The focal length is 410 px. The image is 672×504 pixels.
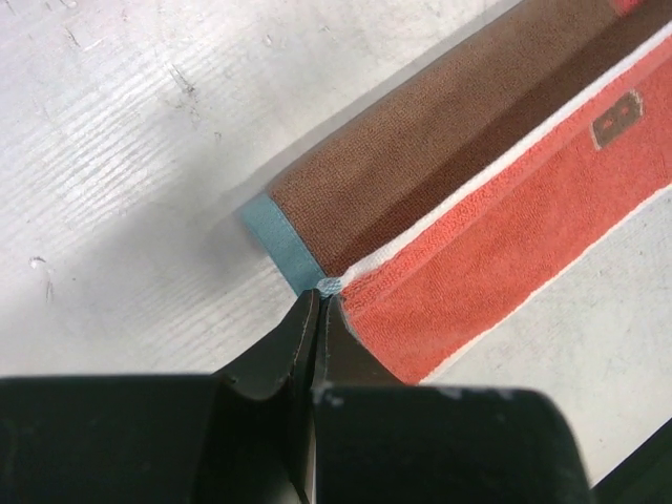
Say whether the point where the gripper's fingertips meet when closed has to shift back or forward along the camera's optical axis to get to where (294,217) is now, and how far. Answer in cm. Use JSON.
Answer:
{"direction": "forward", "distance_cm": 3.5}

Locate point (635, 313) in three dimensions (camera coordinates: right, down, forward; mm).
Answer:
(225, 42, 303)

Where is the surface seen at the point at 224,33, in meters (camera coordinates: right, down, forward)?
(-0.046, -0.094, 0.172)

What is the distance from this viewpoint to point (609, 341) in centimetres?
30.2

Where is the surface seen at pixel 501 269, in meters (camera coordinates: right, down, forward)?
(0.091, 0.007, 0.223)

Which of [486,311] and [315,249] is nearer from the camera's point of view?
[315,249]

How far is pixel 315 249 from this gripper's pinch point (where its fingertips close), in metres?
0.040

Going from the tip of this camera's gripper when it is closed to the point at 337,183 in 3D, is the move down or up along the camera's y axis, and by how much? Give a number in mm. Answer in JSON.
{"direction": "up", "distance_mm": 51}

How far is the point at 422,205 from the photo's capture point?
0.634ft

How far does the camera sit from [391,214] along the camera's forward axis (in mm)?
191

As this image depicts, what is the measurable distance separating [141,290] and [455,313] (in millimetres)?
158

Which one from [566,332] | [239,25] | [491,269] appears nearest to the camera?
[239,25]

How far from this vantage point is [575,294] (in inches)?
10.95

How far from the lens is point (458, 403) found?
0.032 metres

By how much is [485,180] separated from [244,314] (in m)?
0.133

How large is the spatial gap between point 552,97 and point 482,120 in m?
0.038

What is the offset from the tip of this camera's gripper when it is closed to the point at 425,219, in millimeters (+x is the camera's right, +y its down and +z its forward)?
(45, -33, 29)

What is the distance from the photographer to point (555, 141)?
0.206 m

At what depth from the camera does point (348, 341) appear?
98mm

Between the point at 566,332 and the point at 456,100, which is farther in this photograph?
the point at 566,332

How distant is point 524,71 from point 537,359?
0.612 ft

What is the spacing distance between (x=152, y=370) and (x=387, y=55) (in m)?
0.190

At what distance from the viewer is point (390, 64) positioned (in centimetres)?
19.8

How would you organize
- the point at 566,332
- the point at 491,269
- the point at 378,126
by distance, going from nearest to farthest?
the point at 378,126, the point at 491,269, the point at 566,332

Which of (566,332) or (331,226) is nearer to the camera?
(331,226)

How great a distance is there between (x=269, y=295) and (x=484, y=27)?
0.572 feet

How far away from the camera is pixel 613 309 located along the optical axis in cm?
29.4
